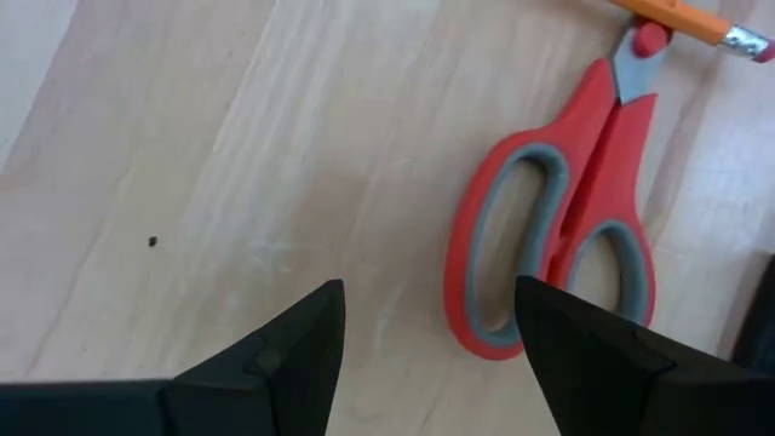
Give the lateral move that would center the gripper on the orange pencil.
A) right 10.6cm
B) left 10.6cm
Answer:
A
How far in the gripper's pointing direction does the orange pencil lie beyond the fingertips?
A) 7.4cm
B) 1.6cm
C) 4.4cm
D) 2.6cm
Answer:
C
